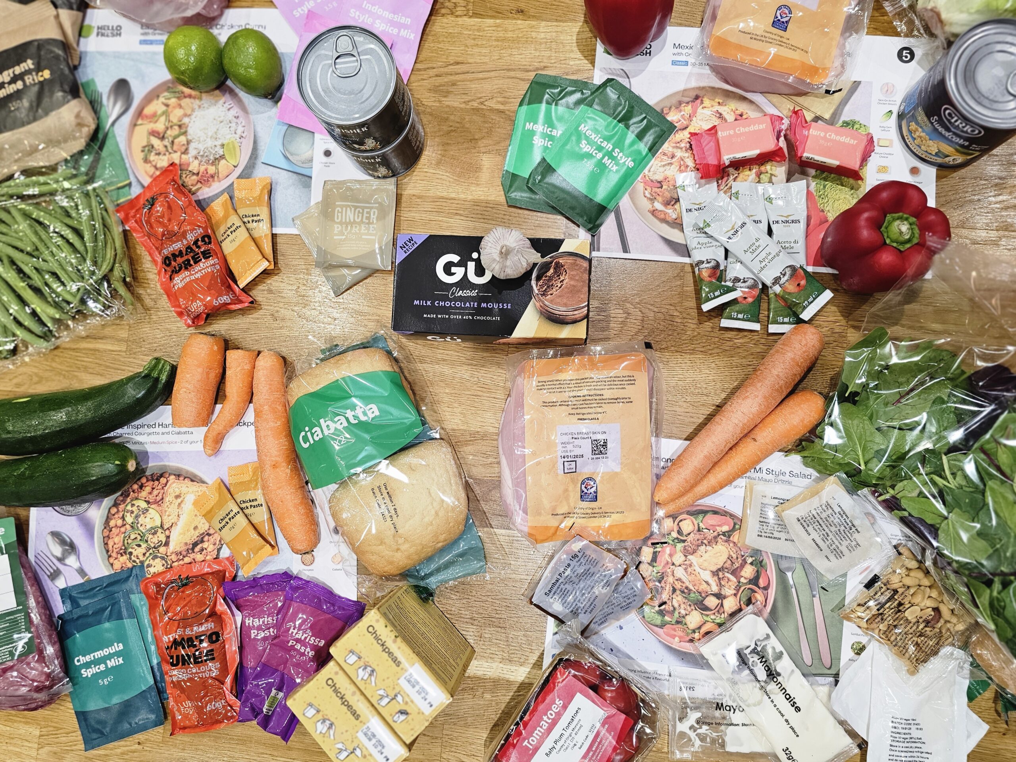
> How far back from the lens is the carrot @ (280, 457)? In meters, please.
The range from the camera to the carrot @ (280, 457) is 0.646 m.
> Tell me how far it is between the purple sachet @ (295, 652) and the gü chocolate mousse box @ (489, 299). In meters, please.
Between the purple sachet @ (295, 652) and the gü chocolate mousse box @ (489, 299), the distance is 0.338 m.
> In this picture, how far from the camera is the purple sachet @ (295, 652)? In meters, please.
From where the picture was taken, the purple sachet @ (295, 652) is about 0.616 m away.
